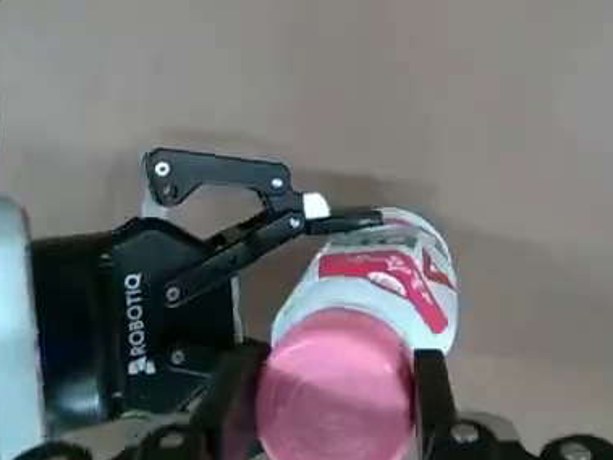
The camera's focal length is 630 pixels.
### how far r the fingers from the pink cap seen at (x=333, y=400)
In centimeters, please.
1.9 centimeters

